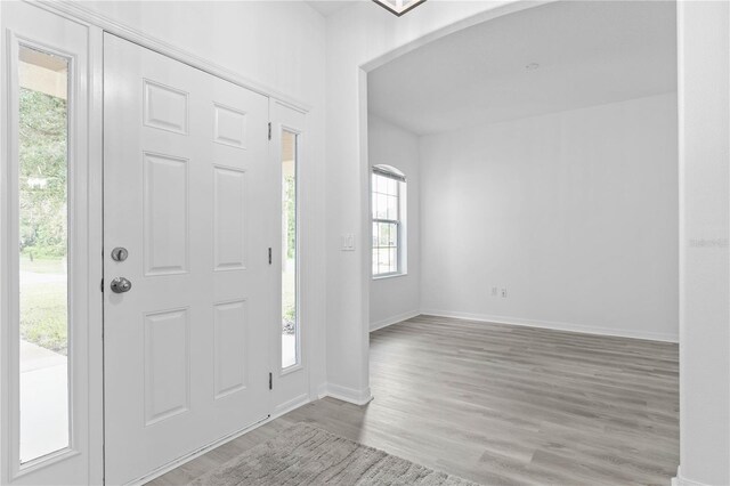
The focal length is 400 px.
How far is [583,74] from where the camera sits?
4156 mm

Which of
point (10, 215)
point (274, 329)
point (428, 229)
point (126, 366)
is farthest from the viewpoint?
point (428, 229)

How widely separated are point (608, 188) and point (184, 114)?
5011 mm

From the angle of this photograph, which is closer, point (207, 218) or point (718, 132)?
point (718, 132)

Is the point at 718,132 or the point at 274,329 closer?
the point at 718,132

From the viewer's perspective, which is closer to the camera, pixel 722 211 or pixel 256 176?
pixel 722 211

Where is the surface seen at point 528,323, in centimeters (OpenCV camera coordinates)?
(231, 113, 562)

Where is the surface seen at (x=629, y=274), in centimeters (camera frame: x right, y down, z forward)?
(330, 39, 498)

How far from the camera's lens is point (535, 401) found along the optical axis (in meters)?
2.99

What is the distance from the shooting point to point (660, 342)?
15.3 ft

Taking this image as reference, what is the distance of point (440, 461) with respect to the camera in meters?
2.17

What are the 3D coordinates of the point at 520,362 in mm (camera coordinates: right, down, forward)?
(1550, 1187, 3967)

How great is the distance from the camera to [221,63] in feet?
7.82

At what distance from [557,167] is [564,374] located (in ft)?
9.77

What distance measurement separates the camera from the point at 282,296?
2799 mm

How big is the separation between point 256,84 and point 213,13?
44 cm

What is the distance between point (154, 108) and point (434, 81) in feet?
10.2

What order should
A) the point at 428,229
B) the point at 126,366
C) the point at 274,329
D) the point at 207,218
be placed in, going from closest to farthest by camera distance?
the point at 126,366, the point at 207,218, the point at 274,329, the point at 428,229

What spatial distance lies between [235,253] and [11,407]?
1.22 meters

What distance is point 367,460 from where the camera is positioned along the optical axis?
2.17m

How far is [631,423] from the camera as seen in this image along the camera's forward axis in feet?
8.50

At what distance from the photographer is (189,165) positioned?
2.20m

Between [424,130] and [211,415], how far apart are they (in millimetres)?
5109
